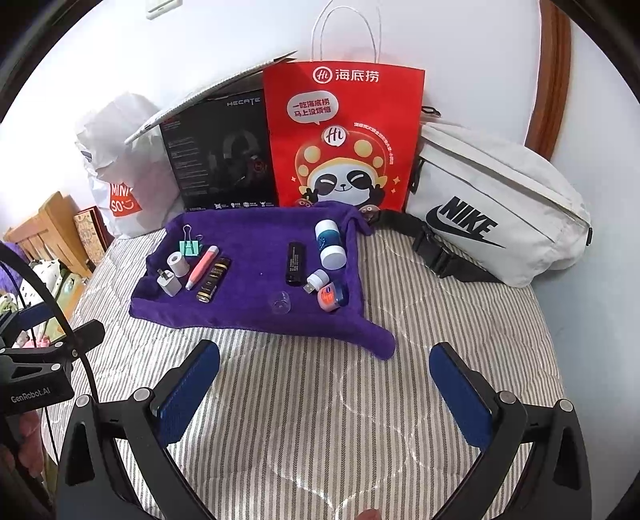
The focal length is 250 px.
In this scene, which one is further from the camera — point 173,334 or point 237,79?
point 173,334

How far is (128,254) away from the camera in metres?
0.404

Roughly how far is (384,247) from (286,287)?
0.172m

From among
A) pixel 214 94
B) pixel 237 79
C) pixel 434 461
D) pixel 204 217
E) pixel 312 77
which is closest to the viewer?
pixel 434 461

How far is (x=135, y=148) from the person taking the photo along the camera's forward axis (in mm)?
305

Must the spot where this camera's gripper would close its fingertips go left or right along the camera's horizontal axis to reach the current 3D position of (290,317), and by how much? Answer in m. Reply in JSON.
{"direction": "left", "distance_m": 0.041}

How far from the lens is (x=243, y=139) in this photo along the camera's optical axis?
0.347 m

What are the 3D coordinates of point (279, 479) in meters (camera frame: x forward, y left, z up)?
(0.181, 0.047, -0.211)

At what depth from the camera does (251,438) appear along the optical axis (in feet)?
0.692

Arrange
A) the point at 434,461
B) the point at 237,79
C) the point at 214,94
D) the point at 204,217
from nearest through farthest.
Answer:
the point at 434,461
the point at 237,79
the point at 214,94
the point at 204,217

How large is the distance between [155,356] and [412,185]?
486mm

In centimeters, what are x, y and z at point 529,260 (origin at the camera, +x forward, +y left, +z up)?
(27.7, -30.9, 1.7)

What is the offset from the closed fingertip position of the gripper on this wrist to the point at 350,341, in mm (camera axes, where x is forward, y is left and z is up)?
(153, -29, -45)

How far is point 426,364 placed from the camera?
26.4 centimetres

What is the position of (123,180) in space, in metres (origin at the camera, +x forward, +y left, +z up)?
(0.302, 0.356, 0.161)

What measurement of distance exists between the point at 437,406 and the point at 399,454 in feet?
0.228

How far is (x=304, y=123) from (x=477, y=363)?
1.353 feet

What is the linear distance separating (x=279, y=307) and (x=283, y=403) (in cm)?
12.5

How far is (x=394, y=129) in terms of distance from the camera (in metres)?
0.313

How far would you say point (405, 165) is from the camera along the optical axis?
356 millimetres

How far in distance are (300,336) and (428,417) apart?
7.16 inches

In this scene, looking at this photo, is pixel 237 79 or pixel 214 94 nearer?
pixel 237 79

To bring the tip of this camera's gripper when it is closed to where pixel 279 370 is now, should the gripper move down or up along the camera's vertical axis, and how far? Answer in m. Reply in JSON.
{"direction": "down", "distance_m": 0.078}

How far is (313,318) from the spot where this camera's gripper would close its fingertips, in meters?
0.143

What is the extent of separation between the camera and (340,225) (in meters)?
0.396

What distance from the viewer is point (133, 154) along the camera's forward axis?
11.91 inches

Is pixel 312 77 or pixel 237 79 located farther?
pixel 312 77
